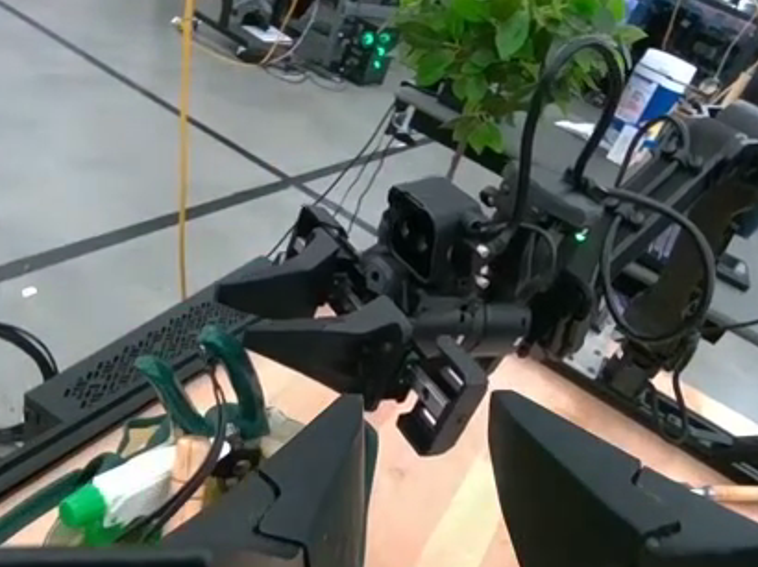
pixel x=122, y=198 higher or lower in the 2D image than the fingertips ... higher
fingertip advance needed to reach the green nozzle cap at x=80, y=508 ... 11.1 cm
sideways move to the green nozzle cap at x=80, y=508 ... 13.2 cm to the left
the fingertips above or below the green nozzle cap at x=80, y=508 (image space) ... above
